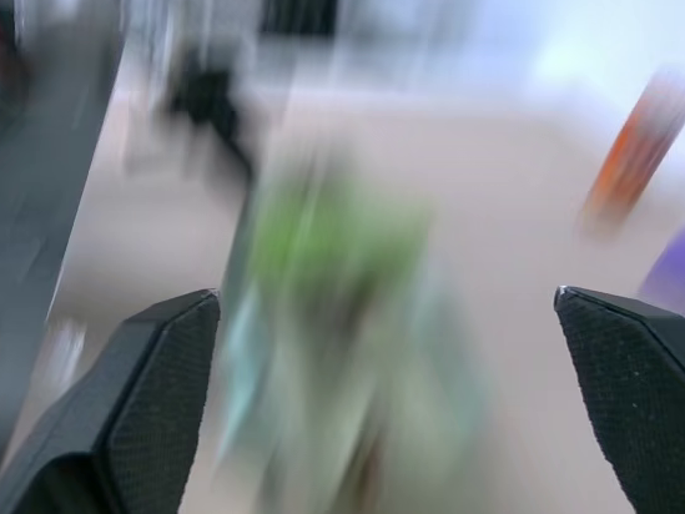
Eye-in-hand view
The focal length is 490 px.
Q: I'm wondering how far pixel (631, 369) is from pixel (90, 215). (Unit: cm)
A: Around 48.6 cm, point to point.
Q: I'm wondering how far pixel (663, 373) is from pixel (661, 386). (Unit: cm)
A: Around 0.2 cm, point to point.
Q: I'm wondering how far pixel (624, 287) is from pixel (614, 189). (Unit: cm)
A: Around 15.5 cm, point to point.
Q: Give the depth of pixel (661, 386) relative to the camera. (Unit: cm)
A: Maybe 7.1 cm.
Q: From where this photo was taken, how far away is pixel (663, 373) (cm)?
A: The depth is 7.1 cm.
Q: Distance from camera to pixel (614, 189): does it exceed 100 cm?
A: Nope.
